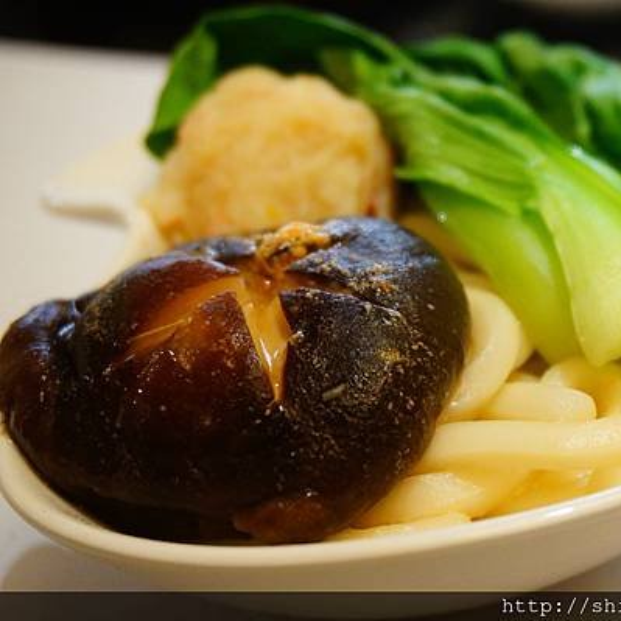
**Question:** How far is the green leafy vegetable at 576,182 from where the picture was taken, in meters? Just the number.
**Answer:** 0.239

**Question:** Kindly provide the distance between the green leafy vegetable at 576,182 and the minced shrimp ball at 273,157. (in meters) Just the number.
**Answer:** 0.061

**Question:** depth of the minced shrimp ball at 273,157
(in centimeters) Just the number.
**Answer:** 26.6

